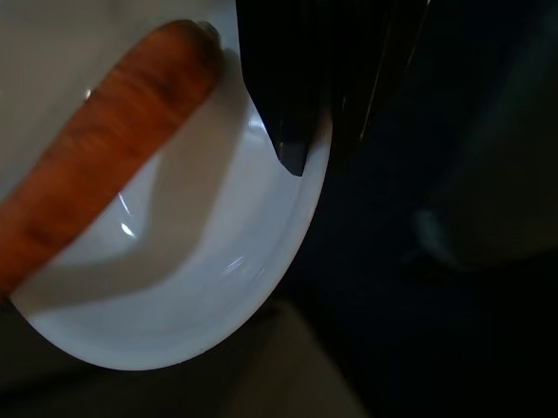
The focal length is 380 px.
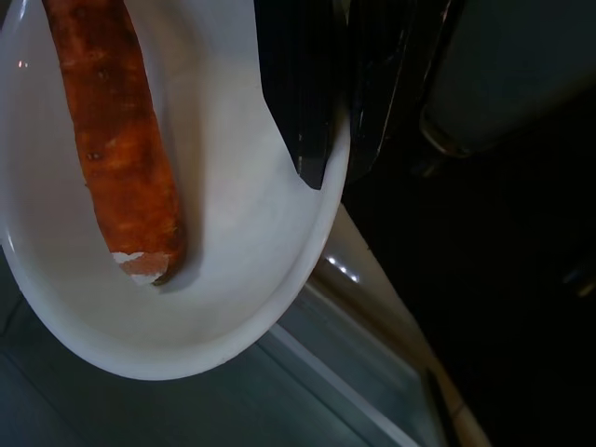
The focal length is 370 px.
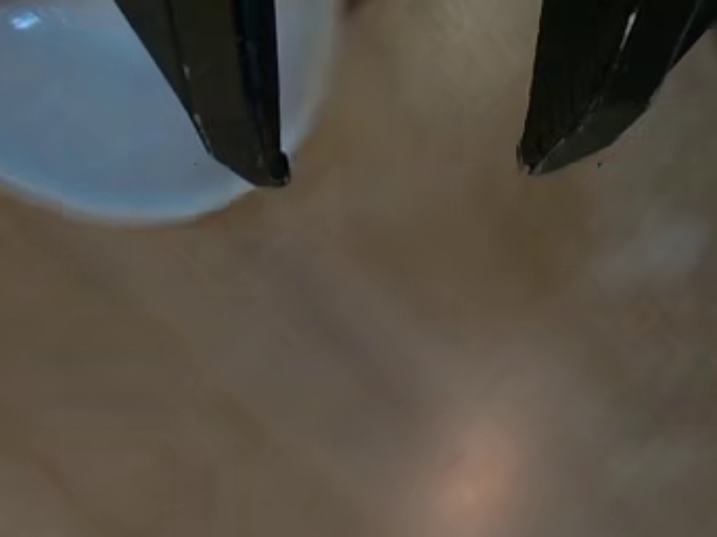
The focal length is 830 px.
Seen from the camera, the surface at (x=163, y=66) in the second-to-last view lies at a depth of 15.2 cm.
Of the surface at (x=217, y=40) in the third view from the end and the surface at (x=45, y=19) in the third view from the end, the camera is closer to the surface at (x=217, y=40) in the third view from the end.
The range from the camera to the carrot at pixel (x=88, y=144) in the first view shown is 11.5 cm.
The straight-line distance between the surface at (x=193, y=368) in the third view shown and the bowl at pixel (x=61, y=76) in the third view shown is 17.1 cm.
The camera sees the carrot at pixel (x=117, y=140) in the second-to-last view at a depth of 12.6 cm.
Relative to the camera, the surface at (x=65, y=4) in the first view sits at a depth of 14.5 cm.
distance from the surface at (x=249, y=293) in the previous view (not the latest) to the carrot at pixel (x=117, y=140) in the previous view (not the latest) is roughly 6.9 cm
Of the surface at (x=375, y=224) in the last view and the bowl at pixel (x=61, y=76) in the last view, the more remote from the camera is the surface at (x=375, y=224) in the last view.
